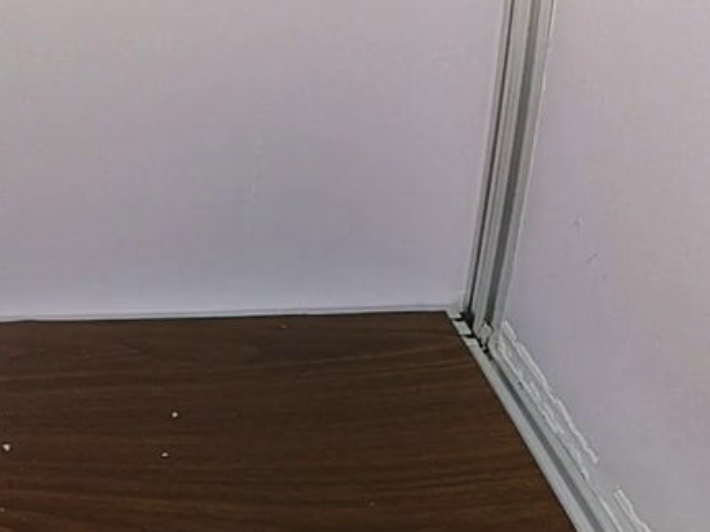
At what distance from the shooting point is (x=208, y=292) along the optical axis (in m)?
0.489

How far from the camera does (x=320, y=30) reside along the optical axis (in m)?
0.421

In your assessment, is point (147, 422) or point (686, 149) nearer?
point (686, 149)

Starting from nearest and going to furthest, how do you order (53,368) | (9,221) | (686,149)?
1. (686,149)
2. (53,368)
3. (9,221)

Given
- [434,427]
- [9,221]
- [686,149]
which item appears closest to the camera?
[686,149]

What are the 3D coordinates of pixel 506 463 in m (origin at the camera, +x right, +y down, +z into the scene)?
(0.092, 0.120, 0.318)

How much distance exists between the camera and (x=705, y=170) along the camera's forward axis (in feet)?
0.829

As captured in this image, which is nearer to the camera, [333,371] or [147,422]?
[147,422]

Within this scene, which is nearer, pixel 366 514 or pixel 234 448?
pixel 366 514

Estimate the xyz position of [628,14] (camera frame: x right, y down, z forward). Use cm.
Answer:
(17.6, -16.9, 31.2)

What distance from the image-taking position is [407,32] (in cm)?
43.3

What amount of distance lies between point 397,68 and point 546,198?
0.528 feet

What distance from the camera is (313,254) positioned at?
49.5 centimetres

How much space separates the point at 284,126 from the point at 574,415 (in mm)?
317

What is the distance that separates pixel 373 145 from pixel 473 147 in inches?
3.54

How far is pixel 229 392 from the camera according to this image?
0.370 meters

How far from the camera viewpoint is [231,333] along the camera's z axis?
443 millimetres

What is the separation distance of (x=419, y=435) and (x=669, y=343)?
164 mm

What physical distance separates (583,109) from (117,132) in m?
0.362

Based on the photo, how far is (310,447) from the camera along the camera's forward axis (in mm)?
325

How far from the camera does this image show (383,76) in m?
0.444

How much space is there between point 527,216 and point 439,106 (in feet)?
0.396

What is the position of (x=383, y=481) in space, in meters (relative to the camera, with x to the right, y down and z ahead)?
(0.015, 0.122, 0.301)
